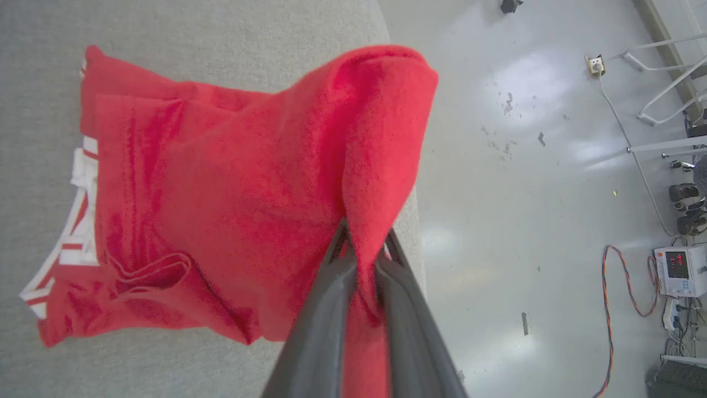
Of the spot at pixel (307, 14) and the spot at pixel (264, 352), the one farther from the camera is the spot at pixel (307, 14).
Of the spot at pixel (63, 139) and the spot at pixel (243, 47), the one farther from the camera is the spot at pixel (243, 47).
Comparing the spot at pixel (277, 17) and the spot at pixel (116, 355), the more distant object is the spot at pixel (277, 17).
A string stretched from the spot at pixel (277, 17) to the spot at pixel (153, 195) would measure 18.8 centimetres.
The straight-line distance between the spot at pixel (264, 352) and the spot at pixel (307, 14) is 30.0 centimetres.
